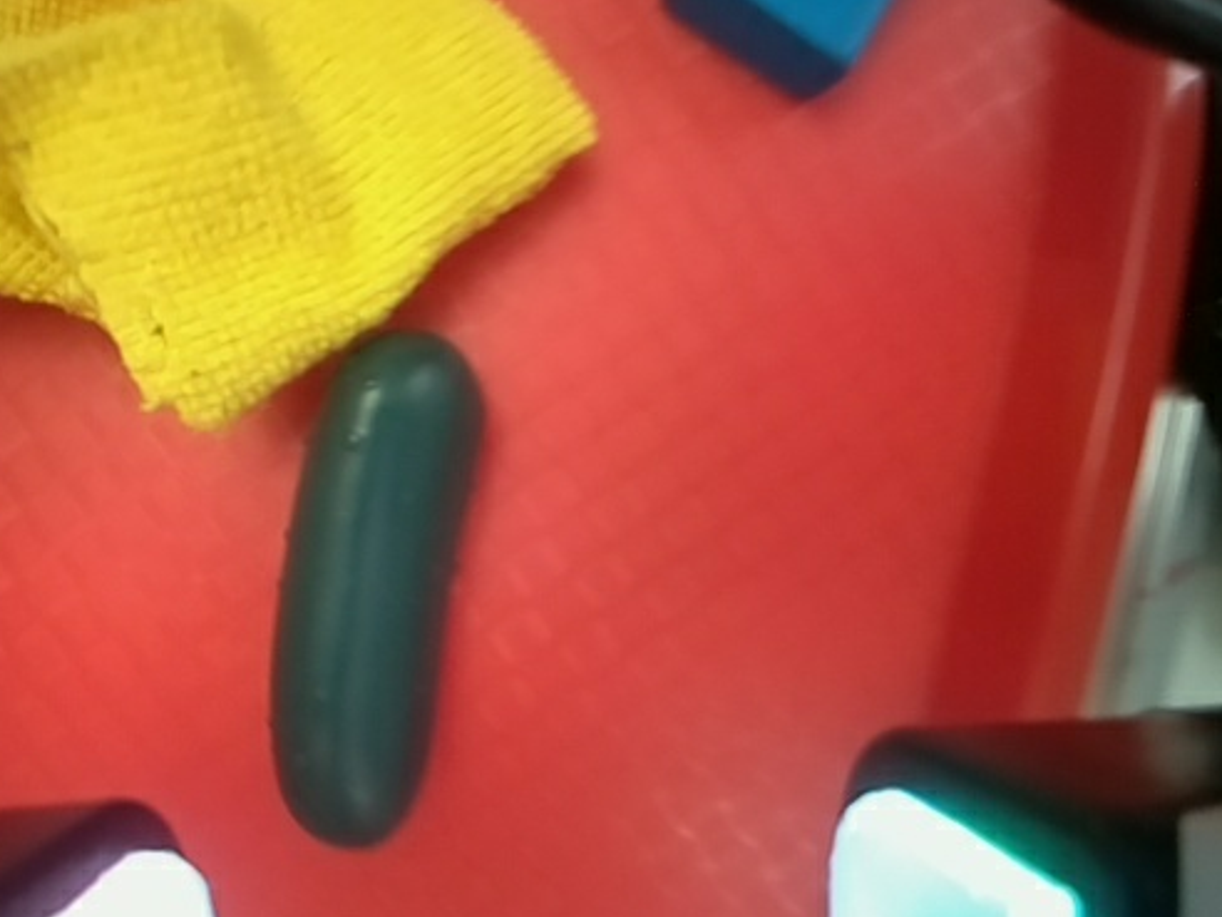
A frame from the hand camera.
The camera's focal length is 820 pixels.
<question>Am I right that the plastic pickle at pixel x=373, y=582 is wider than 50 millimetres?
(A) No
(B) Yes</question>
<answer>A</answer>
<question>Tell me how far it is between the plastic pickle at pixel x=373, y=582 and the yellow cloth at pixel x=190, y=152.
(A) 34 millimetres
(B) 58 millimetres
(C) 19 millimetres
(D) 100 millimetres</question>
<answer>B</answer>
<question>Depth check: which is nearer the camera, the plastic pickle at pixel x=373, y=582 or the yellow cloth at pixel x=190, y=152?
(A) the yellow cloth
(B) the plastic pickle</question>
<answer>A</answer>
